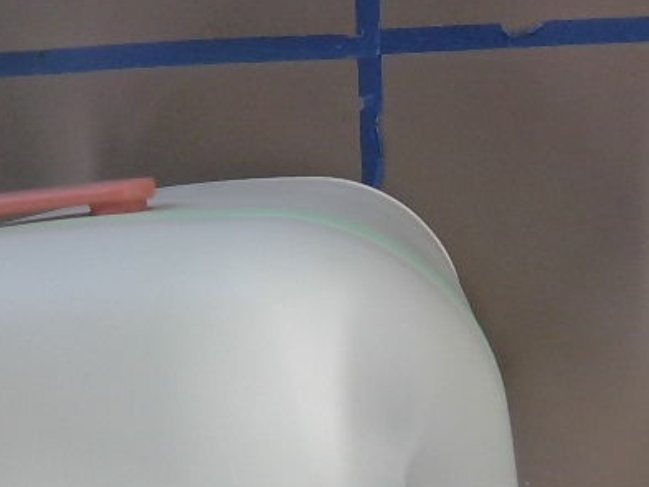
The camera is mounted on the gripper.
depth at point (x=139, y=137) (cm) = 33.4
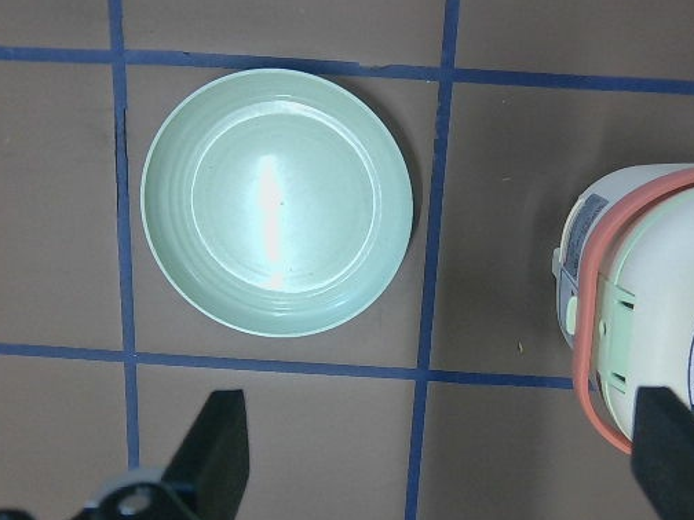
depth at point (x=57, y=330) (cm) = 53.0
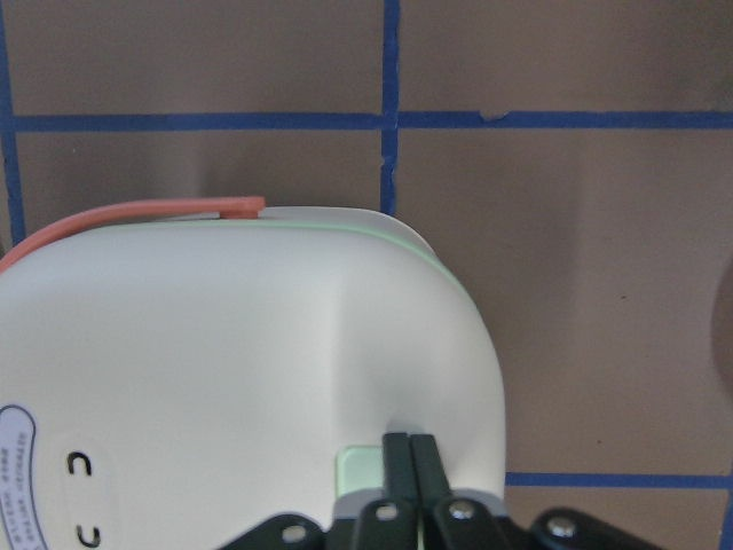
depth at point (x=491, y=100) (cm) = 31.5
